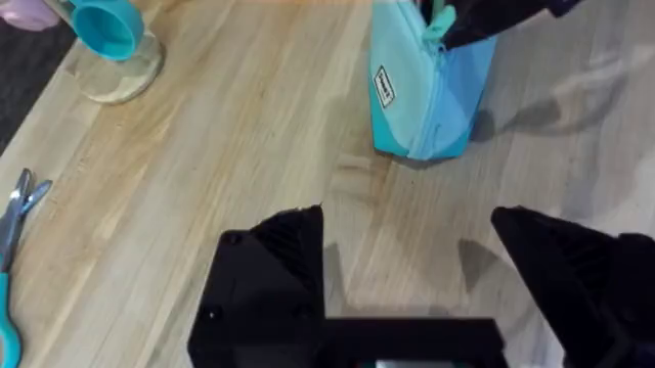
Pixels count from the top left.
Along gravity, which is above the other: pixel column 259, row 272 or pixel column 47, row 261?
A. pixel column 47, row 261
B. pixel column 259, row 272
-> B
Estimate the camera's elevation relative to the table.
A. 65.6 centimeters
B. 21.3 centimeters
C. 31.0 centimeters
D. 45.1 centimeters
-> C
